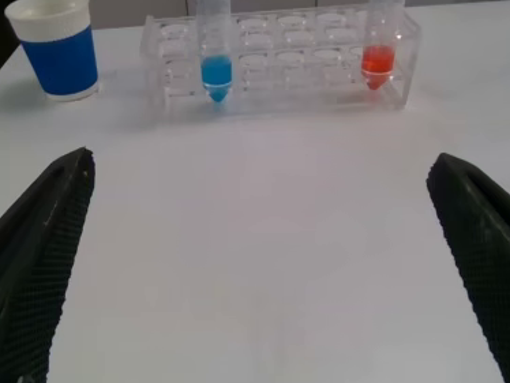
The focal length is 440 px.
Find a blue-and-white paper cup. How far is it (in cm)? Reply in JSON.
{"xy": [51, 18], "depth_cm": 39.4}
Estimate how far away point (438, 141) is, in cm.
36.9
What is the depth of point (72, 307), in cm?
26.6
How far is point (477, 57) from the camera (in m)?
0.47
